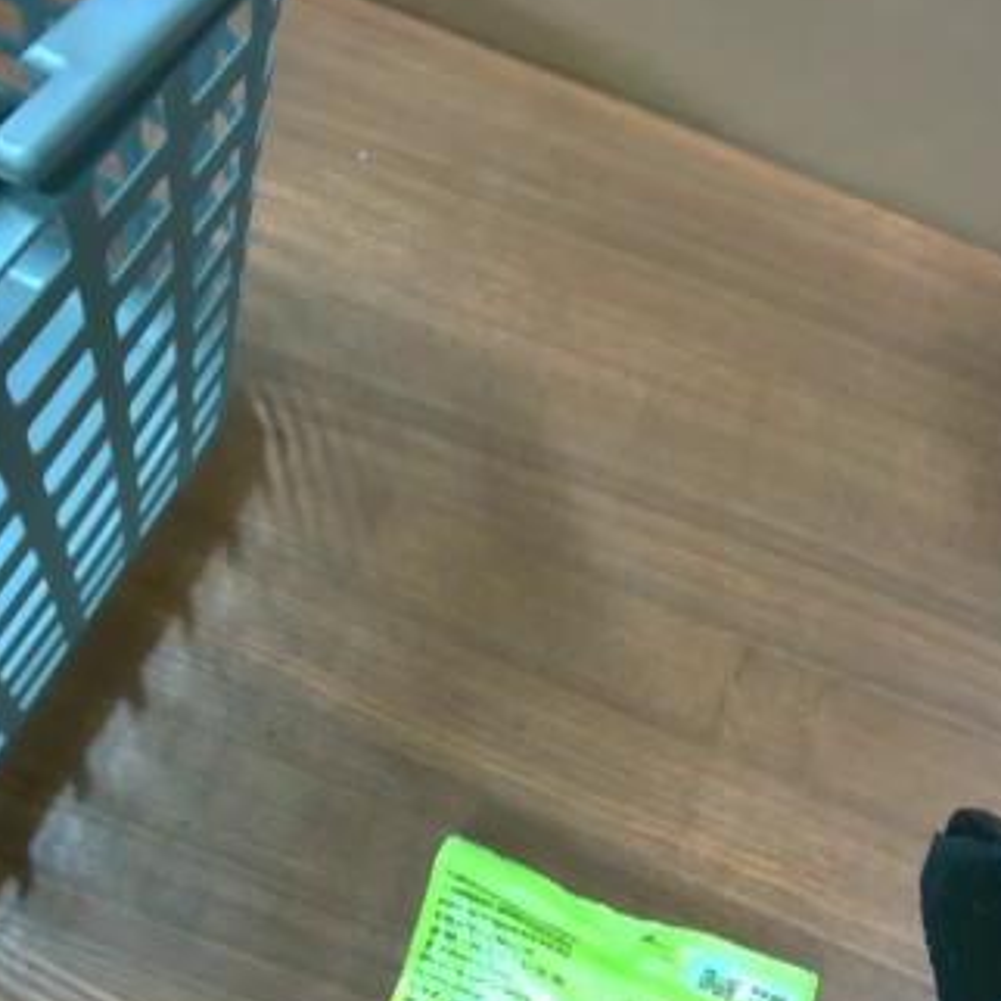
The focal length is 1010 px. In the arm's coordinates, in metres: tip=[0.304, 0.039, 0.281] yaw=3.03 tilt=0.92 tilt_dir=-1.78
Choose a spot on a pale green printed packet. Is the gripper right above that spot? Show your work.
Pale green printed packet: at (545, 987)
Spot straight below the gripper: (317, 972)
Error right in the image ~ 0.077 m
Error up in the image ~ -0.004 m
Image right, in the arm's axes = (cos(yaw), sin(yaw)) = (cos(3.03), sin(3.03)) = (-0.994, 0.111)
Image up, in the arm's axes = (-sin(yaw), cos(yaw)) = (-0.111, -0.994)
Move = error right * image right + error up * image up = 0.077 * (-0.994, 0.111) + (-0.004) * (-0.111, -0.994) = (-0.076, 0.013) m
Goal = tip + move = (0.304, 0.039) + (-0.076, 0.013) = (0.228, 0.052) m
Distance to move = sqrt((-0.076)**2 + 0.013**2) = 0.077 m
Lined up (within 0.02 m)? 0.077 >= 0.02, so no
